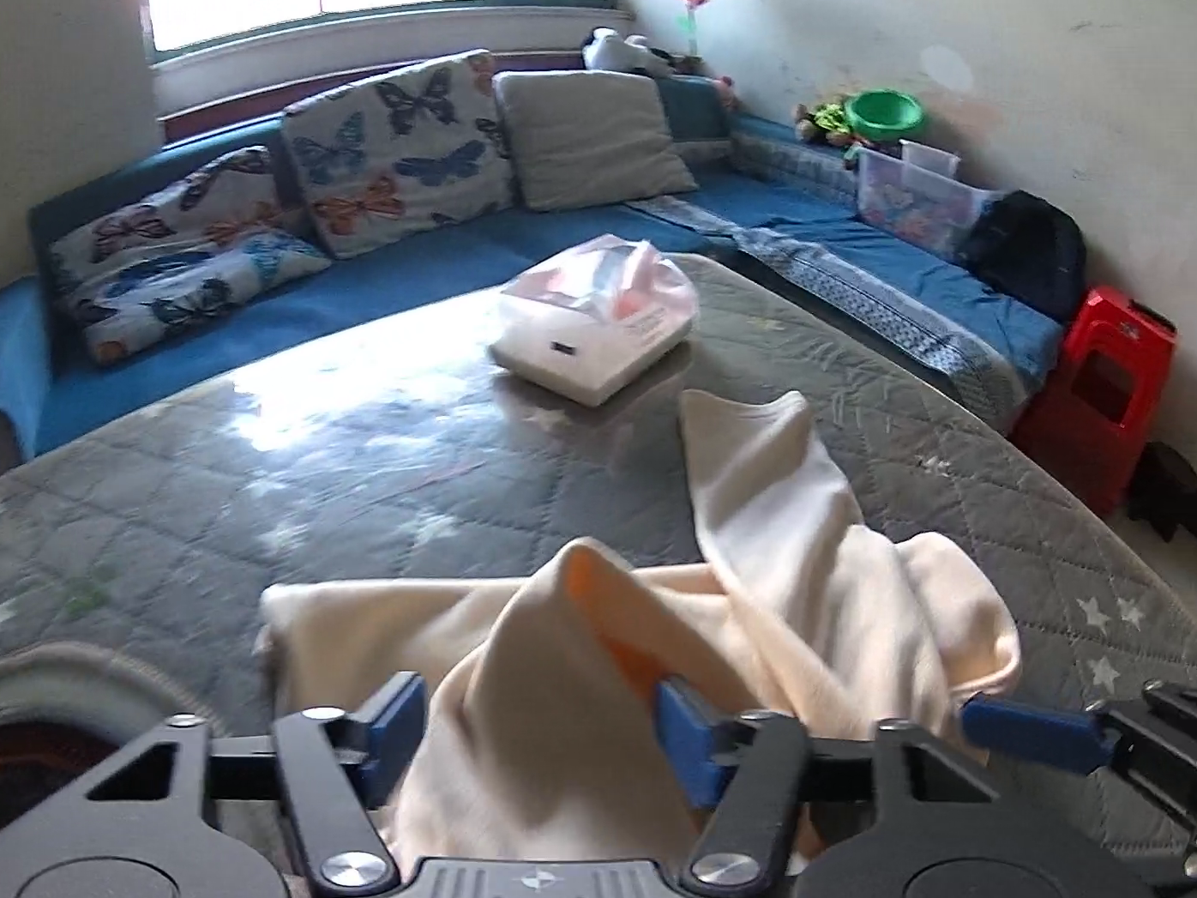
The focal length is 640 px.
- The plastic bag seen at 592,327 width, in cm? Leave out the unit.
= 8.9
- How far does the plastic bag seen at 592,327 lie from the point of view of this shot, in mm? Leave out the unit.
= 337
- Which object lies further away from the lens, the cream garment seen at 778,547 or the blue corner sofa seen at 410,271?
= blue corner sofa
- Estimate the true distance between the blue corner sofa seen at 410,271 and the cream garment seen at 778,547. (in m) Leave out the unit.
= 1.338
